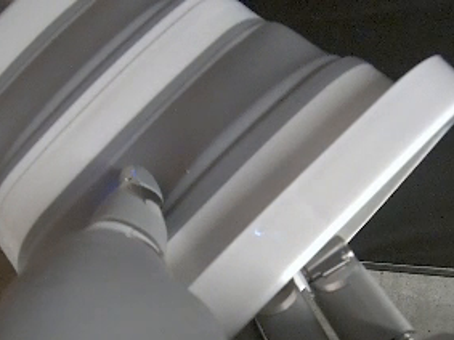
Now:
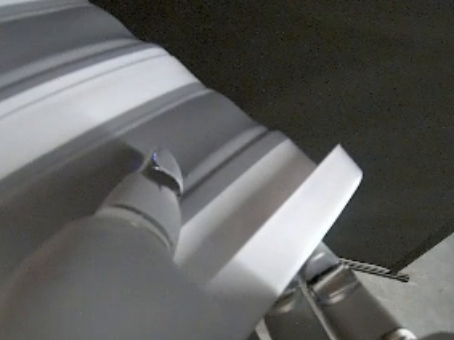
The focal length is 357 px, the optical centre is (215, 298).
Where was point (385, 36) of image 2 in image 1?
out of view
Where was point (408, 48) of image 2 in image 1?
out of view
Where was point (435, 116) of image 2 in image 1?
out of view
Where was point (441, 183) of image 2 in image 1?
out of view
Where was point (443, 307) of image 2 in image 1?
out of view
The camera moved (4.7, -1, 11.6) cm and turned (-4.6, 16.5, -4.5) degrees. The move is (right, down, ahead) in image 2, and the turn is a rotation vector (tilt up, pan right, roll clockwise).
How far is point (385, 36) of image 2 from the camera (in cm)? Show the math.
Same point in image 1: out of view, so can't triangulate
Depth ≈ 46.8 cm
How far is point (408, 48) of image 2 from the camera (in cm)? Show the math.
Same point in image 1: out of view, so can't triangulate
Depth ≈ 47.6 cm
